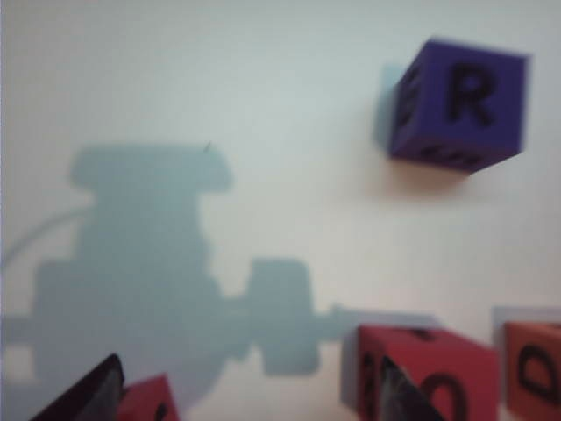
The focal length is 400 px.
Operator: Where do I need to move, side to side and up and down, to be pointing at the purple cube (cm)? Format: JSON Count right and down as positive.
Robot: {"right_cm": 8.9, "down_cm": -3.7}
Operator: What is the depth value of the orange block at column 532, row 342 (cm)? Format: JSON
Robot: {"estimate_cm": 20.1}
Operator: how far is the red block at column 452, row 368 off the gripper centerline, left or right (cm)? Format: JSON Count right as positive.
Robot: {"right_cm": 7.9}
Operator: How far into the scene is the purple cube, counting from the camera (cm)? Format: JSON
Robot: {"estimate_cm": 18.7}
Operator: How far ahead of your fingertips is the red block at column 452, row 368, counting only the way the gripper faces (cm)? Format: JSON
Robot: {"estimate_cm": 5.4}
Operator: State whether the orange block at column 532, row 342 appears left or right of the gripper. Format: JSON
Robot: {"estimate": "right"}
